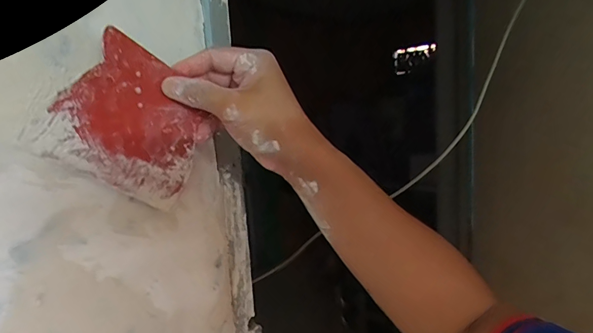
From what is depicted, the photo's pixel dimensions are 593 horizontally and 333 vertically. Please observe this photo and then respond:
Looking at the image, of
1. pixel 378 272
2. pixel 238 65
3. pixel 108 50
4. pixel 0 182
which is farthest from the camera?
pixel 378 272

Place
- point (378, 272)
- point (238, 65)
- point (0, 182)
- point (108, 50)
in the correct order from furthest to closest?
point (378, 272) > point (238, 65) > point (108, 50) > point (0, 182)

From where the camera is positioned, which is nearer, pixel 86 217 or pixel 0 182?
pixel 0 182

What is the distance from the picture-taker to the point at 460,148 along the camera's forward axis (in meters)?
1.004

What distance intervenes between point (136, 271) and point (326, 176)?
186 millimetres

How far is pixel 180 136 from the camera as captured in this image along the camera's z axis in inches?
13.18

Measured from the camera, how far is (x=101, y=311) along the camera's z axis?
31.5 cm

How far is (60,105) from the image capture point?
0.275 meters

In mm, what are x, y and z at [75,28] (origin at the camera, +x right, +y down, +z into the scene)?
(-166, -104, 289)

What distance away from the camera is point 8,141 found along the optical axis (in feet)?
0.849

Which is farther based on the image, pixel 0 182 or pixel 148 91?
pixel 148 91

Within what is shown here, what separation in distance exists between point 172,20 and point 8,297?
257 mm

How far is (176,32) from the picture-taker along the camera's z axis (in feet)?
1.173

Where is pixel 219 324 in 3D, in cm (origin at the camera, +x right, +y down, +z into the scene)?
(-8.1, 16.7, 40.4)

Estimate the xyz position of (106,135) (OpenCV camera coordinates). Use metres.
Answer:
(-0.148, -0.024, 0.298)

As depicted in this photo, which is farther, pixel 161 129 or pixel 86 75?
pixel 161 129

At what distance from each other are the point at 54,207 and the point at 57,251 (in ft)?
0.113

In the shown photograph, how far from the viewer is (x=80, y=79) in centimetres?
28.0

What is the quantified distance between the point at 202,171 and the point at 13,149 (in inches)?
6.24

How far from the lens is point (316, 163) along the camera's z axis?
318 mm

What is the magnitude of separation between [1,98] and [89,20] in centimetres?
8.7

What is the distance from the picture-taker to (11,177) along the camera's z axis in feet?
0.859

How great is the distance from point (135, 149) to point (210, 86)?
8.0 cm
